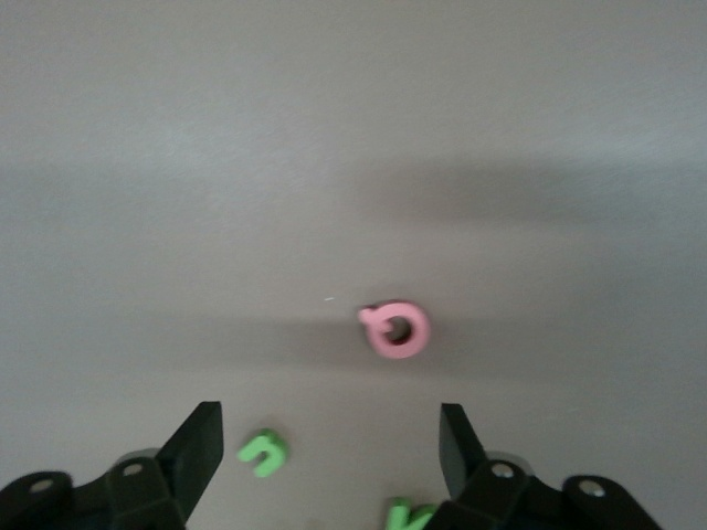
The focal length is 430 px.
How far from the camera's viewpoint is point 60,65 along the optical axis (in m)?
0.23

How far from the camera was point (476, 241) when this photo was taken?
0.23 metres

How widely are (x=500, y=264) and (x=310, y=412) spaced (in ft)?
0.47

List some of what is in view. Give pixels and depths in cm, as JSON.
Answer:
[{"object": "pink letter", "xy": [396, 330], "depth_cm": 24.5}]

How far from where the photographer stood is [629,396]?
0.801ft

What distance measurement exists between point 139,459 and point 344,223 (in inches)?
5.99

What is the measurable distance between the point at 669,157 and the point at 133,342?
1.034 feet

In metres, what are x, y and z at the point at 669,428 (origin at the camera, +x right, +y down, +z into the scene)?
(0.182, 0.093, 0.246)

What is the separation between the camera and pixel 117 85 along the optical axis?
227mm

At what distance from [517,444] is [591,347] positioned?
0.07 meters

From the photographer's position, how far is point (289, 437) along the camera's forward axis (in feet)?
0.87

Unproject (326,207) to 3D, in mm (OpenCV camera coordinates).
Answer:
(-17, -34, 233)

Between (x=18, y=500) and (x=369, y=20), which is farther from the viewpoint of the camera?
(x=369, y=20)

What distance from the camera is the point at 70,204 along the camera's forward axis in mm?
243

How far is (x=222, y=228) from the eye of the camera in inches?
9.44

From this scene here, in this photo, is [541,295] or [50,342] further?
[50,342]

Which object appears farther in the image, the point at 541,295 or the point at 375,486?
the point at 375,486

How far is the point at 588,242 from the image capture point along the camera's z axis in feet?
0.74
